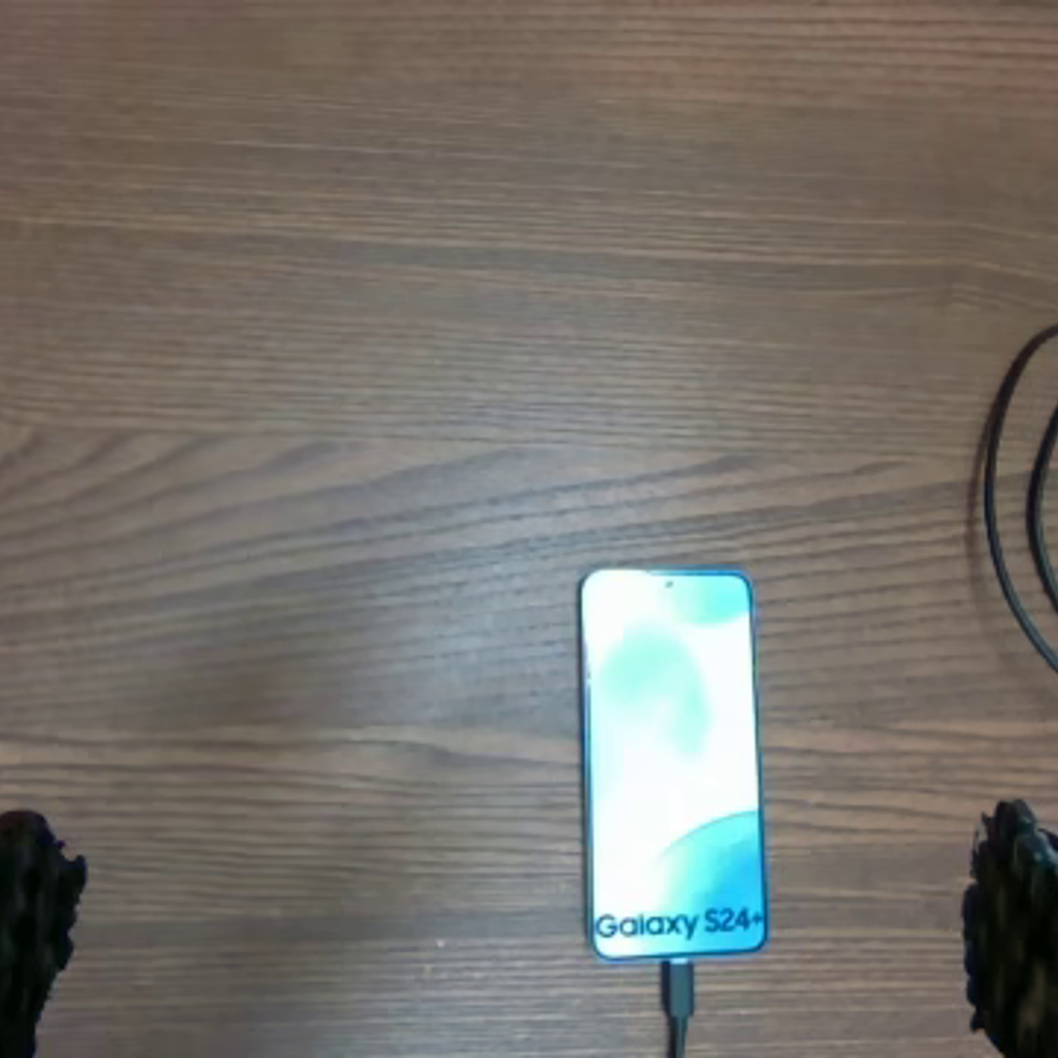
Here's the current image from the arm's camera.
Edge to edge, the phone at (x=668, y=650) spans 7 cm.
